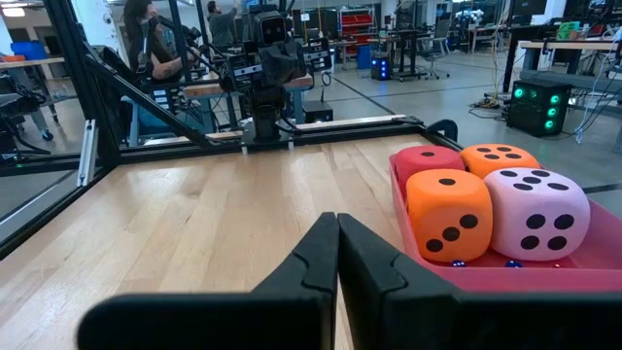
Operator: Give me the range from the camera to pixel (472, 66). Give it in feet. Number only.
Robot: 18.5
Operator: Does the camera see pixel (23, 225) from a shorter distance than pixel (410, 330)? Reply YES or NO.
Robot: NO
Operator: How far is pixel (196, 116) from where the picture was taken in feet? Number only.
Robot: 6.6
Operator: Depth reading at pixel (36, 293) in feet? Number only.
Robot: 1.1
Operator: At what distance from the camera does pixel (95, 21) appear in feet? Number only.
Robot: 12.7
Operator: Does the gap between the lens and pixel (361, 16) exceed 7 feet? Reply YES or NO.
Robot: YES
